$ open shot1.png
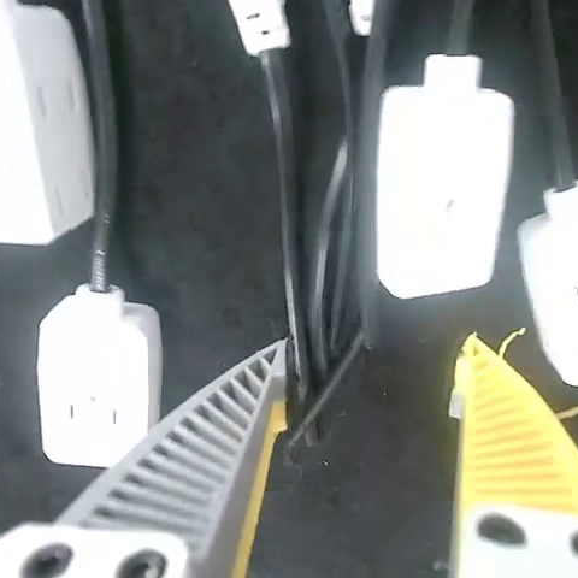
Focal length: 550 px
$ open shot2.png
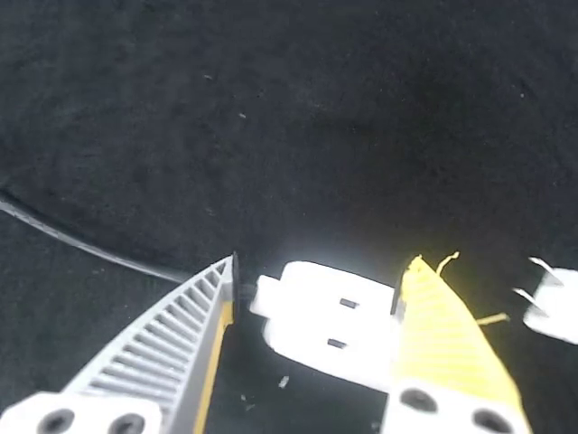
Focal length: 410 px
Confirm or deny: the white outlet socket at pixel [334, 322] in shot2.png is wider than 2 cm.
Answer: Yes
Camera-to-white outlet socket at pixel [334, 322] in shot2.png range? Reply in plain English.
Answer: Along the camera's viewing axis, the white outlet socket at pixel [334, 322] in shot2.png is 12.8 cm out.
